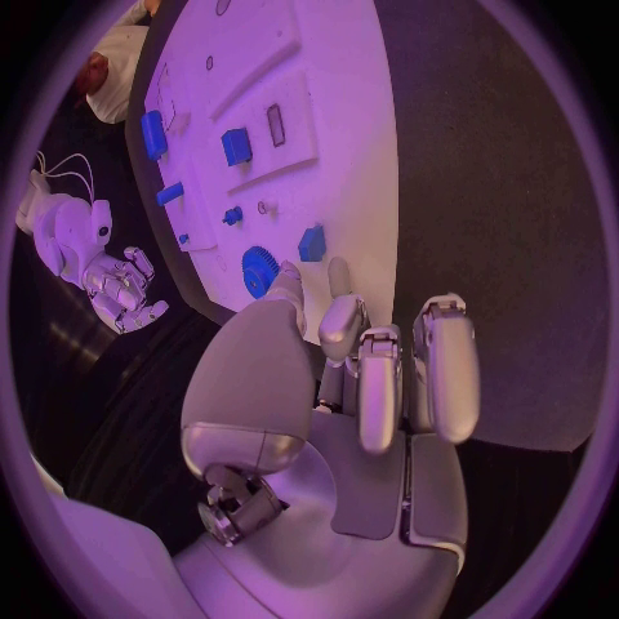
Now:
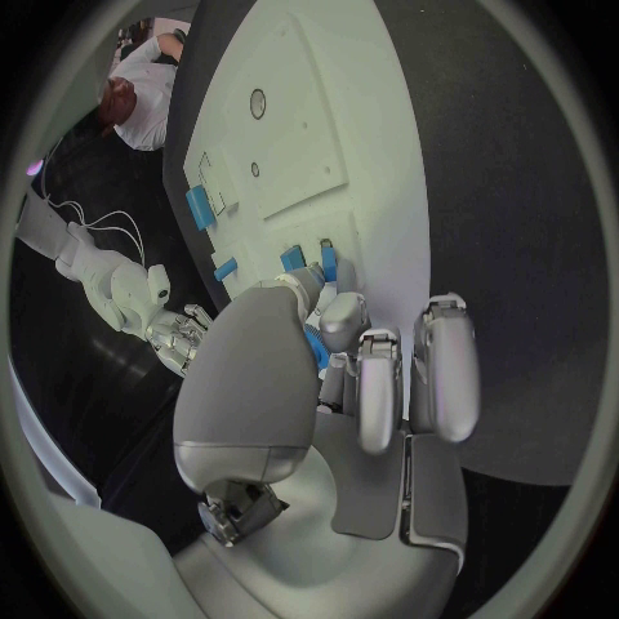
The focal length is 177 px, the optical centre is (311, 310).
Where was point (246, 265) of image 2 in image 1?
[192, 186]
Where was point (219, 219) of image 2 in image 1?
[170, 140]
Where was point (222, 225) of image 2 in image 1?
[172, 146]
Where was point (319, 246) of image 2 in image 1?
[265, 121]
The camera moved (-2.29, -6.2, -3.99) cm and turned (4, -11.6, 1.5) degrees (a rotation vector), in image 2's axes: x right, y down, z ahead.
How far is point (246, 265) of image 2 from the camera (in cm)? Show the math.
In image 1: (192, 186)
Lens distortion: too large to triangulate
Depth ≈ 26.9 cm
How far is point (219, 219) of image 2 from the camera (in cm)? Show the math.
In image 1: (170, 140)
Lens distortion: too large to triangulate
Depth ≈ 26.4 cm
